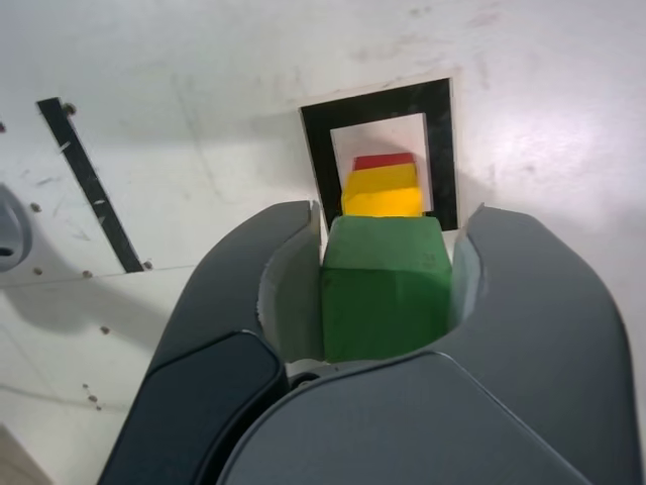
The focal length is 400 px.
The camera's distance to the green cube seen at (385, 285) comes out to 110 mm.
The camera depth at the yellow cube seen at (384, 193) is 215 mm.
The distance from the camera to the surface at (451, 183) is 276 mm.
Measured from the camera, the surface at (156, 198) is 312 mm away.
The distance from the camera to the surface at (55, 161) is 309 mm.
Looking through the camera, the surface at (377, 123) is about 263 mm away.
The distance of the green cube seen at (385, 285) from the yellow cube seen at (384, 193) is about 113 mm.
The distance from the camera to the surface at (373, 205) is 218 mm.
